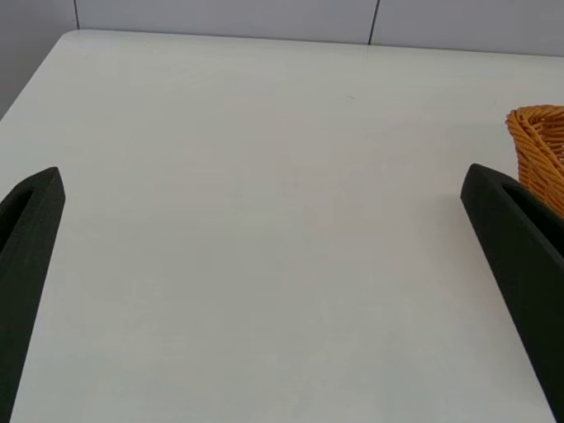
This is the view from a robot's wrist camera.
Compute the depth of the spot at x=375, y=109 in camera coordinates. It's 0.606 m away.
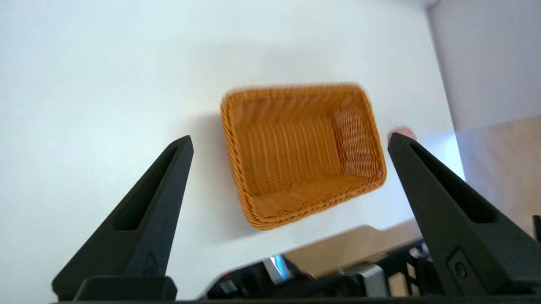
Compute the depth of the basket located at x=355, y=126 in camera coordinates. It's 0.519 m away.
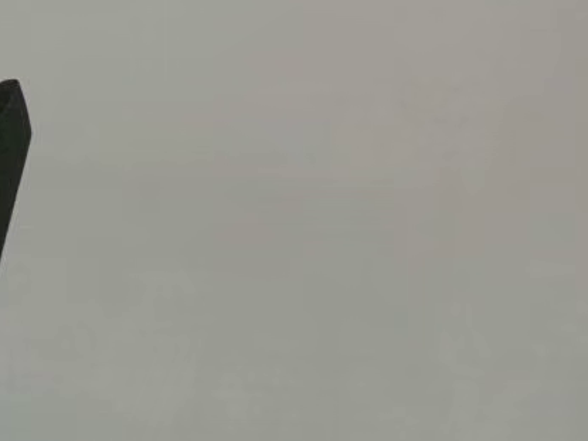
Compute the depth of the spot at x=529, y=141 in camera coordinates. It's 0.462 m away.
